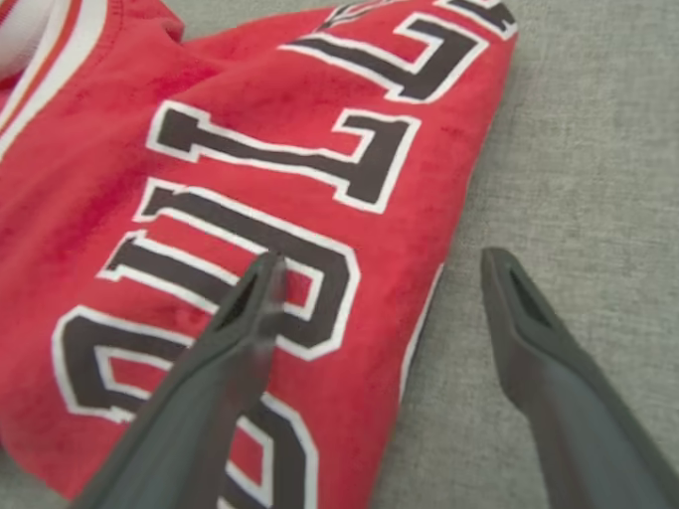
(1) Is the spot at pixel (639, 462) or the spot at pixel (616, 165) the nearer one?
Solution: The spot at pixel (639, 462).
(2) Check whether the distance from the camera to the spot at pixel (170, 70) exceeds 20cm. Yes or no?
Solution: No.
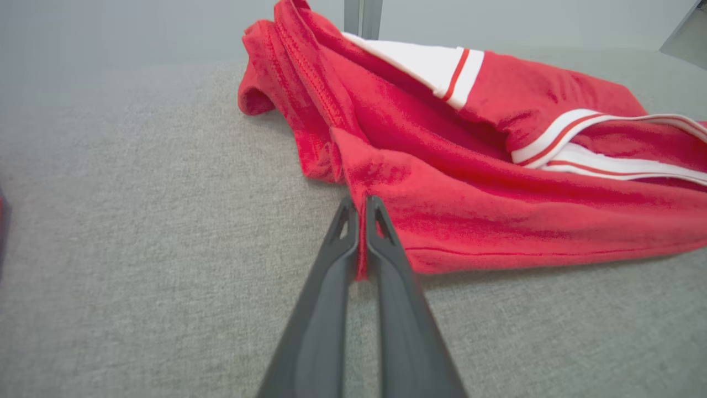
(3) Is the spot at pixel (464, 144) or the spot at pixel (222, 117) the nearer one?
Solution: The spot at pixel (464, 144).
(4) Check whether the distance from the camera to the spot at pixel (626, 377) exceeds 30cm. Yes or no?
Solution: No.
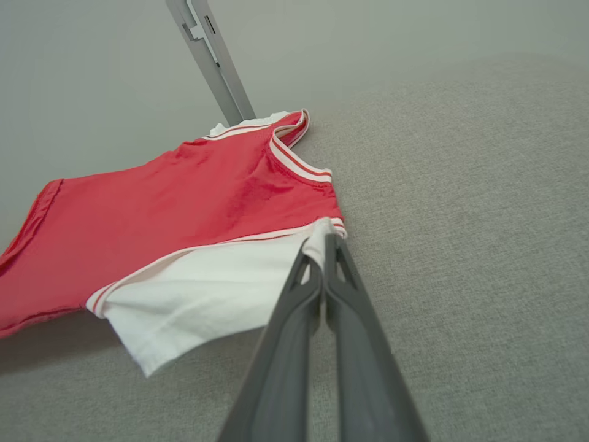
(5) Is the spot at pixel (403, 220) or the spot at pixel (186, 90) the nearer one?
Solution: The spot at pixel (403, 220).
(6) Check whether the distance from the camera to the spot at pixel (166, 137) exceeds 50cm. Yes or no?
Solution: Yes.
